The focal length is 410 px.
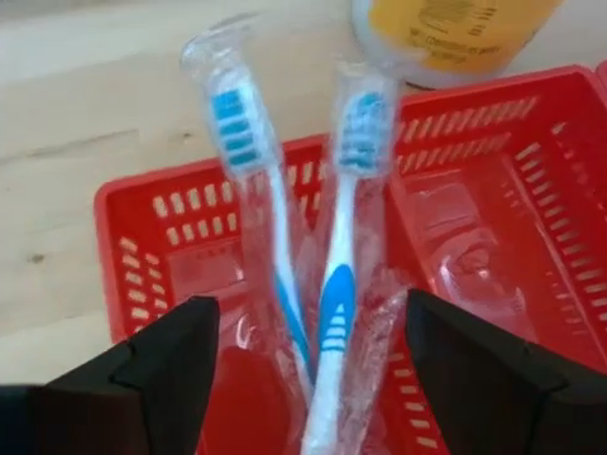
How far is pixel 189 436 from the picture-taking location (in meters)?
0.078

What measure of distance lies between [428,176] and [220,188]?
0.399 ft

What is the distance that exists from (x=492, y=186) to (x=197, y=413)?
20.7 cm

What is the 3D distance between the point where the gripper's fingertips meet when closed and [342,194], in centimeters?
5.8

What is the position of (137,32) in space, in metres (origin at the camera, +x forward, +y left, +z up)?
(0.257, 0.108, 0.126)

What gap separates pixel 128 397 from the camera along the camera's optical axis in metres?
0.053

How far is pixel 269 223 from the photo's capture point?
15.8 cm

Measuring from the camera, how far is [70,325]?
18.6cm

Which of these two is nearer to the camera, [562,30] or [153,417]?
[153,417]

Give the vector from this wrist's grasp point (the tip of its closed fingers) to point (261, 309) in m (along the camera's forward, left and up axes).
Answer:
(0.078, 0.021, -0.017)

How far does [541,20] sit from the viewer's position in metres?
0.217

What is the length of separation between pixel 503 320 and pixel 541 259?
4.0 cm

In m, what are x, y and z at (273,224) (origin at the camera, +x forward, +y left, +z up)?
(0.157, 0.012, 0.001)

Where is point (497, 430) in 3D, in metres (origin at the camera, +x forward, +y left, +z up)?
(0.071, -0.033, -0.034)

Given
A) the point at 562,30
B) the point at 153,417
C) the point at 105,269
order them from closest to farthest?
the point at 153,417
the point at 105,269
the point at 562,30

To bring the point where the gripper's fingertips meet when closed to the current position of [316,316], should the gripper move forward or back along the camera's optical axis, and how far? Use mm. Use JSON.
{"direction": "forward", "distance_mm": 56}

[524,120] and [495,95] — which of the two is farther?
[524,120]

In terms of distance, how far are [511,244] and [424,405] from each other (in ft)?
0.355

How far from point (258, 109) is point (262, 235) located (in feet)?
0.161

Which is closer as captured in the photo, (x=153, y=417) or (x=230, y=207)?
(x=153, y=417)

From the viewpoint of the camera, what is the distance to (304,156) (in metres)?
0.165

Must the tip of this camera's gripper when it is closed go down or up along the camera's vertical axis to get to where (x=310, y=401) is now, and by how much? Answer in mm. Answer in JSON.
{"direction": "down", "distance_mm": 48}

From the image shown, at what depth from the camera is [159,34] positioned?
259 mm

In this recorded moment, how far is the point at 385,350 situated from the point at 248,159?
0.091 meters

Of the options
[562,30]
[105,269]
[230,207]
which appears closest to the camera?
[105,269]

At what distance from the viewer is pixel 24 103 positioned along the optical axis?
22.6cm

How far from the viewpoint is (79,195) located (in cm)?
20.9
